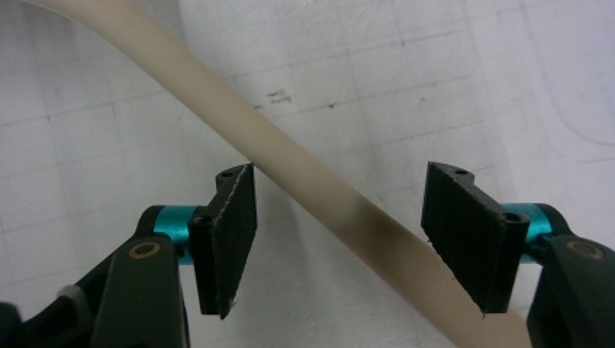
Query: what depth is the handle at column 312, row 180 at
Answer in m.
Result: 0.123 m
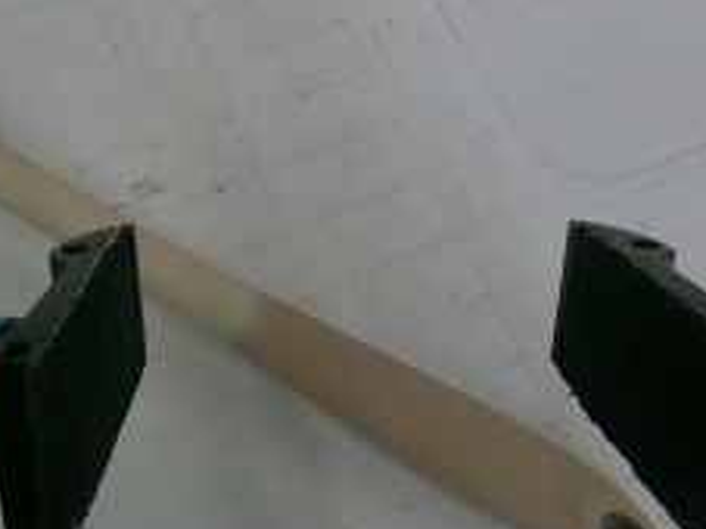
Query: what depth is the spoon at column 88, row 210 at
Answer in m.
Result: 0.153 m
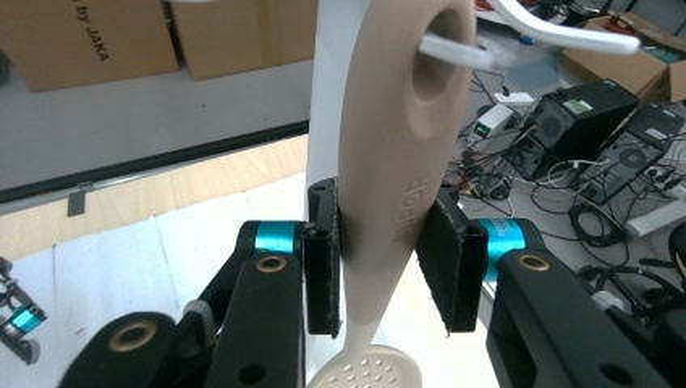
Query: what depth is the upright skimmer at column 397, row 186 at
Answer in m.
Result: 0.082 m
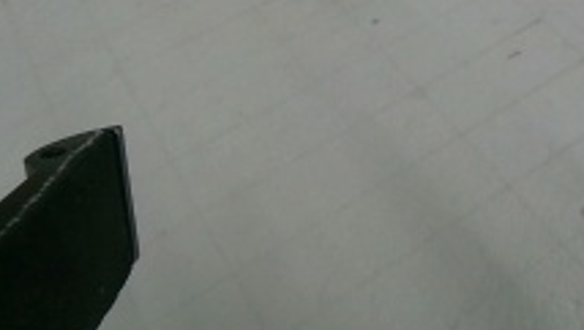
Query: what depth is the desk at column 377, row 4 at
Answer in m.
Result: 0.187 m
